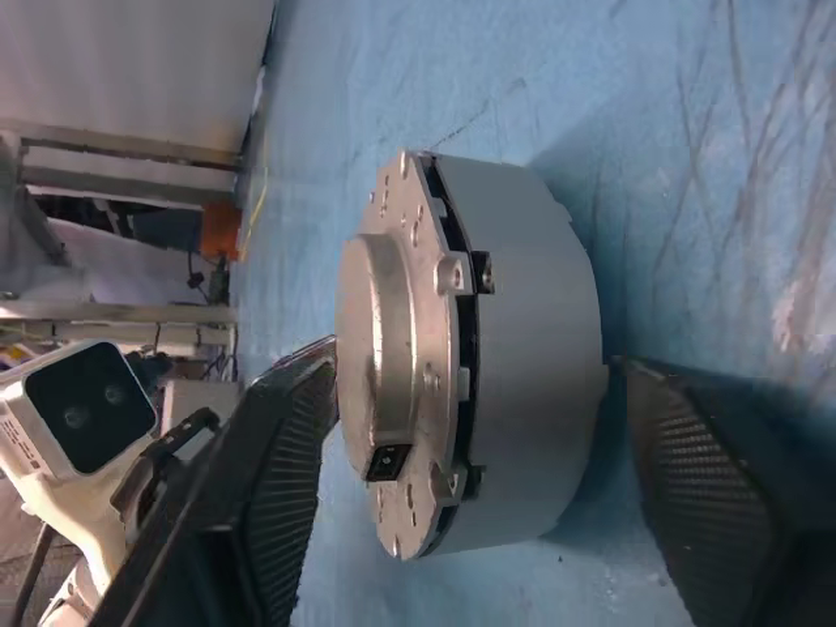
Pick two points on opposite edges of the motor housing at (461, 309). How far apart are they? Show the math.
Physical span ≈ 8.2 cm
Opposite edges: (440, 156), (494, 545)
Apparent span = √((494 − 440)² + (545 − 156)²) = 393 px
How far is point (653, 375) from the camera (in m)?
0.085
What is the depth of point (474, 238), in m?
0.095
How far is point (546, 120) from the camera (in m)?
0.136
